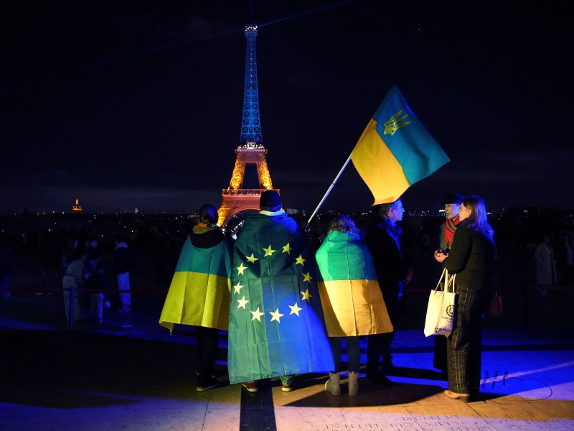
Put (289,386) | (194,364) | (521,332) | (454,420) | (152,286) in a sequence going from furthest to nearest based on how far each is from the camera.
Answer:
1. (152,286)
2. (521,332)
3. (194,364)
4. (289,386)
5. (454,420)

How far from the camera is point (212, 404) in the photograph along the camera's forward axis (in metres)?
5.12

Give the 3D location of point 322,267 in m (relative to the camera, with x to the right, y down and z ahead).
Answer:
(0.34, 0.49, 5.20)

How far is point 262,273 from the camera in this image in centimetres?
499

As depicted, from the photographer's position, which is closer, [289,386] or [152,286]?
[289,386]

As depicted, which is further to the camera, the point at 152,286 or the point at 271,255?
the point at 152,286

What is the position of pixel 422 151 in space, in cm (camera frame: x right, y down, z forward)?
(137, -65, 559)

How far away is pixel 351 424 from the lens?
180 inches

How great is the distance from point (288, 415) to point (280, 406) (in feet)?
0.90

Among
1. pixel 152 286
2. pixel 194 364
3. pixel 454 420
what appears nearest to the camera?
pixel 454 420

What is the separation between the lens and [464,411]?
4891mm

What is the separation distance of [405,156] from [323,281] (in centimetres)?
158

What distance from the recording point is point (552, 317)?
399 inches

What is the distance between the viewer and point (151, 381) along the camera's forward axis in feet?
19.0

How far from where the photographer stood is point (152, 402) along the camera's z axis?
5.14 metres

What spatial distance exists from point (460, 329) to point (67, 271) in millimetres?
6994

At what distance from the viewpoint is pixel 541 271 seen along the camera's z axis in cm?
1341

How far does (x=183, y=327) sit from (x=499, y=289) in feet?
16.6

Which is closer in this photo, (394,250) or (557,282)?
(394,250)

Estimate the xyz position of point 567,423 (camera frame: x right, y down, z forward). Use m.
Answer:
(2.33, 1.72, 4.57)

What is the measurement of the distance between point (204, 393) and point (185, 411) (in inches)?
22.6

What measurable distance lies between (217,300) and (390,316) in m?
1.85

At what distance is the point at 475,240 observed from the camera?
5029 millimetres
